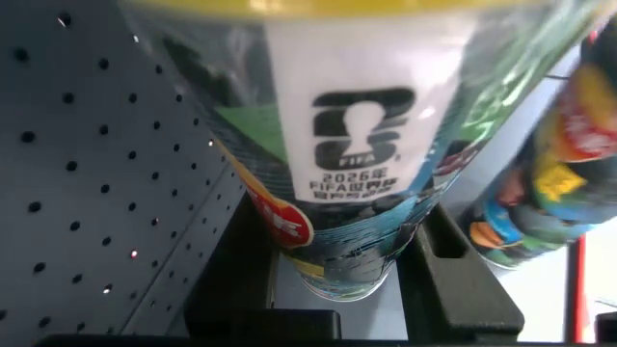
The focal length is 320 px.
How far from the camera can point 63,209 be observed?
0.168 metres

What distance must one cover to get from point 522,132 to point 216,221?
1.059 feet

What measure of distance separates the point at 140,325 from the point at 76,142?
15.4cm

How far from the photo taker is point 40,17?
13.5 centimetres

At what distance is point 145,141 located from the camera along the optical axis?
20.0 centimetres

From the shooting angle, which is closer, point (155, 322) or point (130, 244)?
point (130, 244)

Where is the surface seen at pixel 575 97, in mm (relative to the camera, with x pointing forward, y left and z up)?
(138, -118, 35)

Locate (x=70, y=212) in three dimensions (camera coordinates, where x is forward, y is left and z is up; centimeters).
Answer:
(17.2, 13.0, -1.9)

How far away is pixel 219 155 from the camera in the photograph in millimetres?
268

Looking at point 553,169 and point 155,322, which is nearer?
point 553,169

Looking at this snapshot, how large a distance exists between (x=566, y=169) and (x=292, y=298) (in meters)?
0.213

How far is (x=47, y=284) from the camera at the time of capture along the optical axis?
0.173 metres

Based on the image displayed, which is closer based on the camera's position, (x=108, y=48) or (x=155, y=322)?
(x=108, y=48)

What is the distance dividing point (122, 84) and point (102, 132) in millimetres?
30

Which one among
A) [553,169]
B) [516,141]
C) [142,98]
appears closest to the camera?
[553,169]

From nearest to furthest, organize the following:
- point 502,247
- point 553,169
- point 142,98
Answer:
1. point 553,169
2. point 142,98
3. point 502,247

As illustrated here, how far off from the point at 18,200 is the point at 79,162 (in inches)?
1.23

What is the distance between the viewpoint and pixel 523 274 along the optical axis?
0.841 feet

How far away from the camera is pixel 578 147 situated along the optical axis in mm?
140

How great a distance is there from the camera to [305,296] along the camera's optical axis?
27.1 cm

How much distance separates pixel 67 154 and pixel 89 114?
0.077 ft

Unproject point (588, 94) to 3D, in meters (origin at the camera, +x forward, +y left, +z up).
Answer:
(0.130, -0.117, 0.034)

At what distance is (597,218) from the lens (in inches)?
6.31
